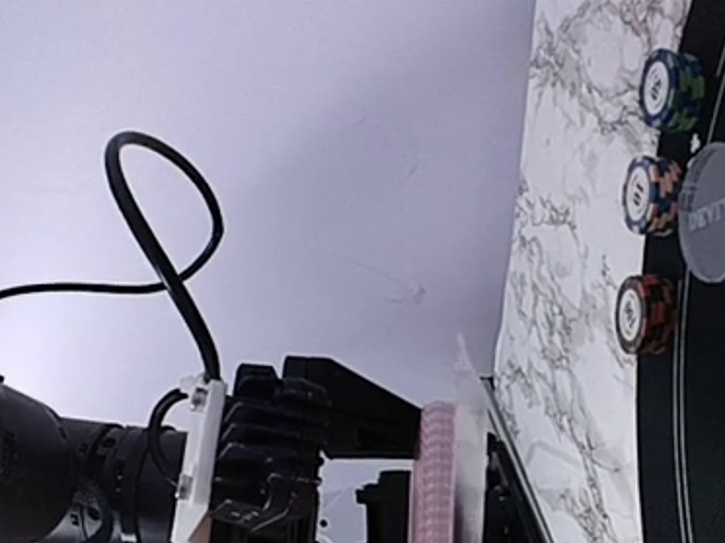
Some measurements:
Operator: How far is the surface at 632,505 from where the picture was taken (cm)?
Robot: Approximately 33.5 centimeters.
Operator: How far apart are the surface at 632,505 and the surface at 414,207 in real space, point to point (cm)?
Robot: Approximately 43.9 centimeters.
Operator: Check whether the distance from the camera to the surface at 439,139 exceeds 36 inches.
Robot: No.
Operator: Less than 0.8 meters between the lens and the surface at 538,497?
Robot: Yes.
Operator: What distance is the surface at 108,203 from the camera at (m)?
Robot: Approximately 0.719 meters.
